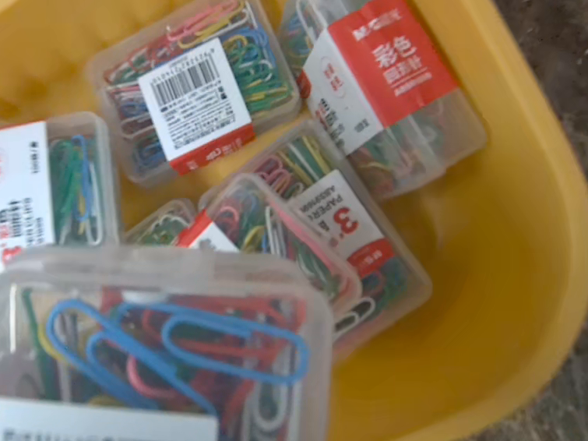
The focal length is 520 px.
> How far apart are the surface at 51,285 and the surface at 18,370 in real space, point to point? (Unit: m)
about 0.012 m
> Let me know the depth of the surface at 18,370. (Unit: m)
about 0.064 m
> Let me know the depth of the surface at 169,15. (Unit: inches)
about 7.6 in
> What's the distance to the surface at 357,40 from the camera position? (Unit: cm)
about 16.0 cm
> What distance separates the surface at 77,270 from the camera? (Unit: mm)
about 68 mm
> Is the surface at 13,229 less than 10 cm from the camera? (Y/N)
N
